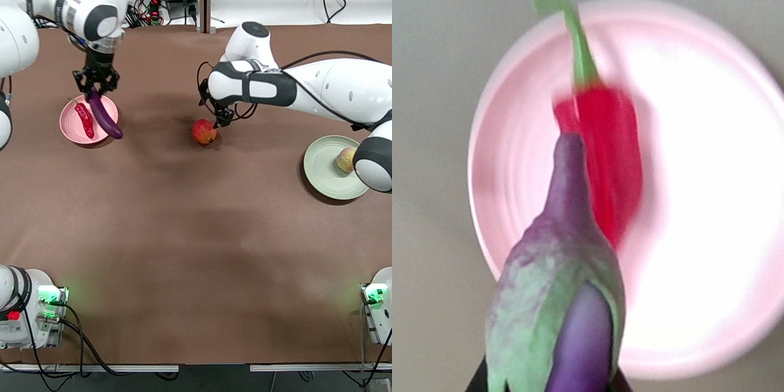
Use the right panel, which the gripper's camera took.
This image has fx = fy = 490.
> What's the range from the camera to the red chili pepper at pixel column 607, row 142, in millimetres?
Maybe 260 mm.
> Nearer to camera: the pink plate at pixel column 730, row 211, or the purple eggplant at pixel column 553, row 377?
Pretty sure it's the purple eggplant.
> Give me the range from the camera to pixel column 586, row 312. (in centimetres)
Depth: 12.0 cm.
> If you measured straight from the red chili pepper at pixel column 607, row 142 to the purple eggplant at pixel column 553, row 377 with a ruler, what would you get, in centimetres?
Roughly 16.1 cm in a straight line.
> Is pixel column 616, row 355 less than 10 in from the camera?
yes
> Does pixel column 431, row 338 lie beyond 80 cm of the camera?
no
